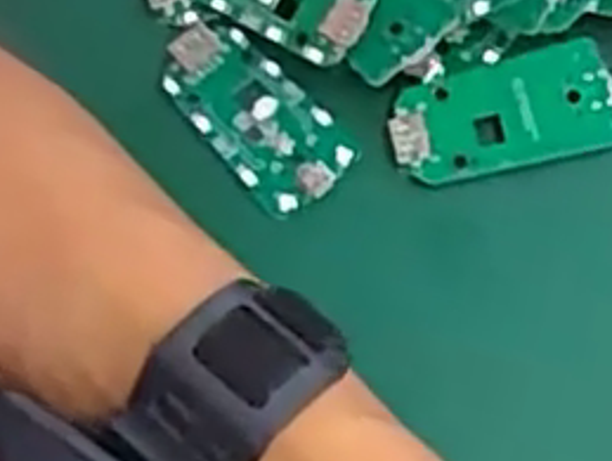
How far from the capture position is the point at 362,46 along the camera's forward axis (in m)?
0.412

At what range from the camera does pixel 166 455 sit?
336 mm

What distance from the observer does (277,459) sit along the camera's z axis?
33.1 centimetres

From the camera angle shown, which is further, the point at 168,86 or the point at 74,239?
the point at 168,86

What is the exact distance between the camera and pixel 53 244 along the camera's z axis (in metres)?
0.356

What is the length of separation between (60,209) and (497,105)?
0.431ft

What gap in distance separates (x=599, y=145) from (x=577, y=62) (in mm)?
24

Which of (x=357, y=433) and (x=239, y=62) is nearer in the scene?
(x=357, y=433)

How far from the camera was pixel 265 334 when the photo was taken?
33.9 cm

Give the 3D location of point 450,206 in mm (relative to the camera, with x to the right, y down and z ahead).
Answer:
(41, -7, 413)

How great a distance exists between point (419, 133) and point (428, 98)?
0.011 metres

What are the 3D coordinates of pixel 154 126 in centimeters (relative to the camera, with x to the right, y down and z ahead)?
(-4.4, -3.1, 43.1)

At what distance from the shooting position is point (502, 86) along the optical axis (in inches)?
16.29

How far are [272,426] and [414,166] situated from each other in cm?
11.1

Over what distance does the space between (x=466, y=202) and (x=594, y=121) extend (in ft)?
0.140

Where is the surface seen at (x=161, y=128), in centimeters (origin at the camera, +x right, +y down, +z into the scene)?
(-4.2, -3.0, 43.1)

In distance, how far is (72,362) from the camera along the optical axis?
35.9cm

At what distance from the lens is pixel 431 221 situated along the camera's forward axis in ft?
1.354

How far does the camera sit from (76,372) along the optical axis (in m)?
0.360
